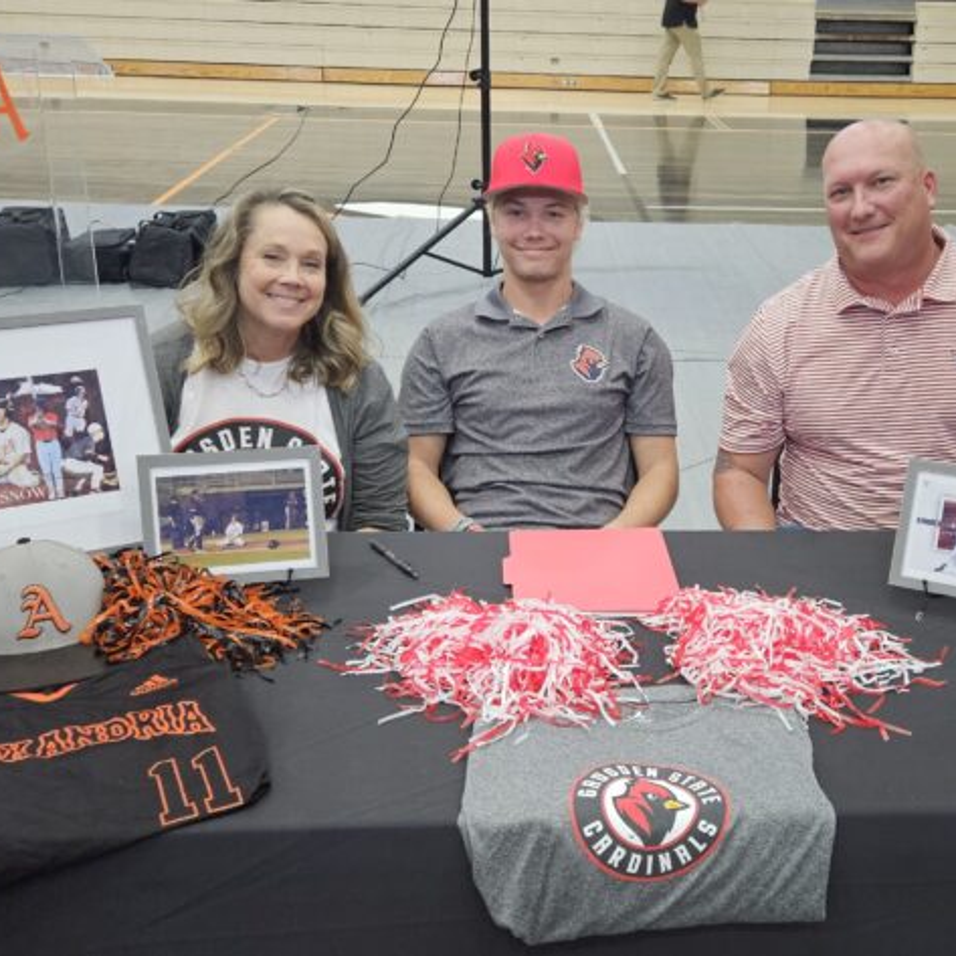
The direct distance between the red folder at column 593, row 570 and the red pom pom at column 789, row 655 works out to 0.3 metres.
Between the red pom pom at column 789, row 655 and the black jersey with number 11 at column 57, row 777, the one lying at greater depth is the red pom pom.
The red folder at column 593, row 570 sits 1.9 metres from the camera.
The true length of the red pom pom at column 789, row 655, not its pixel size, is 0.3 metres.
